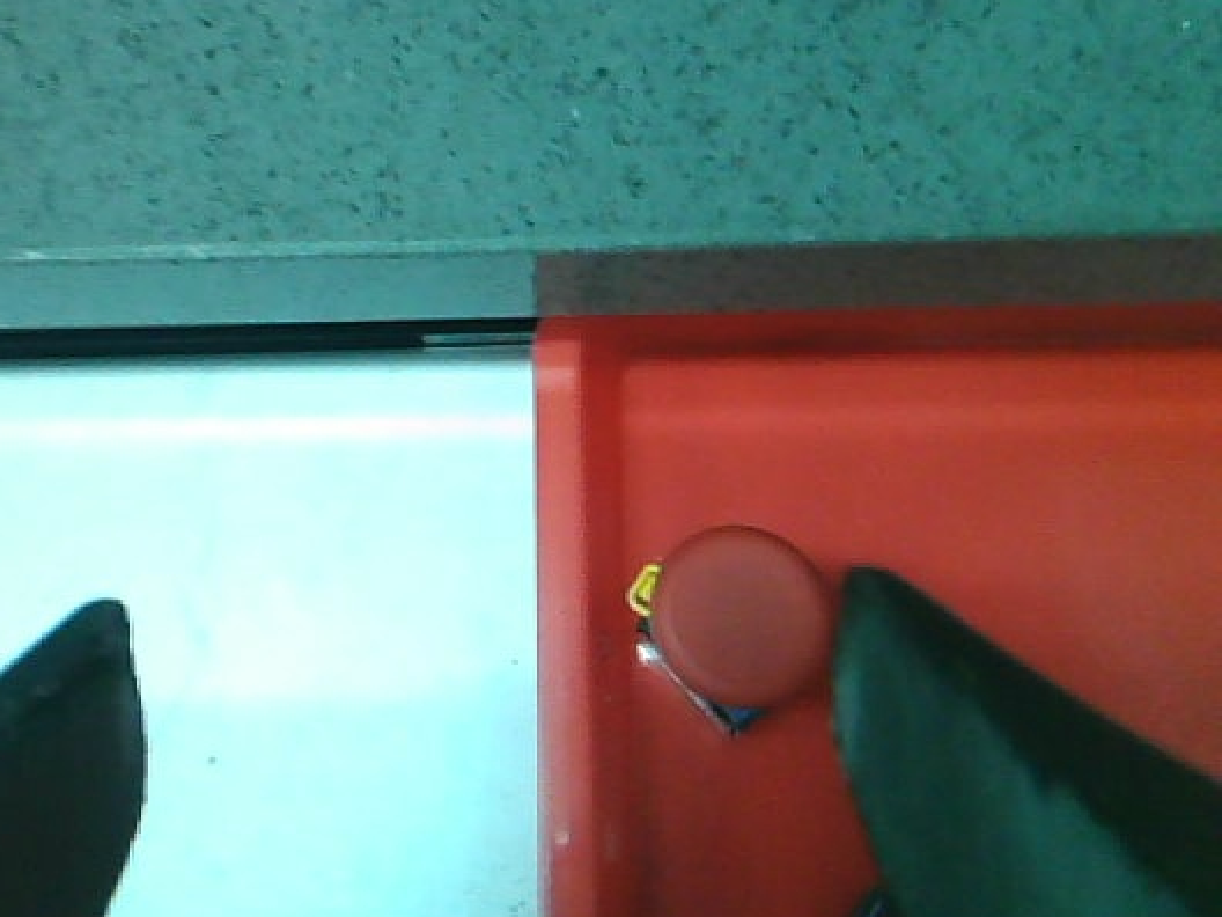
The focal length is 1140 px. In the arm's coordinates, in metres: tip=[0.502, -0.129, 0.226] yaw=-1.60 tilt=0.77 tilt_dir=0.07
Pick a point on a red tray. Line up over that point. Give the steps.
Red tray: at (947, 436)
Going straight down, the gripper lands at: (573, 778)
Offset right in the picture ≈ 0.109 m
Offset up in the picture ≈ 0.090 m
Picture right, in the arm's axes = (cos(yaw), sin(yaw)) = (cos(-1.60), sin(-1.60)) = (-0.029, -1.000)
Picture up, in the arm's axes = (-sin(yaw), cos(yaw)) = (1.000, -0.029)
Move = offset right · picture right + offset up · picture up = 0.109 · (-0.029, -1.000) + 0.090 · (1.000, -0.029) = (0.087, -0.112) m
New position = tip + move = (0.502, -0.129) + (0.087, -0.112) = (0.589, -0.241) m
Length of the move = √(0.087² + (-0.112)²) = 0.142 m
Lined up to begin with (within 0.02 m)? 0.142 ≥ 0.02, so no
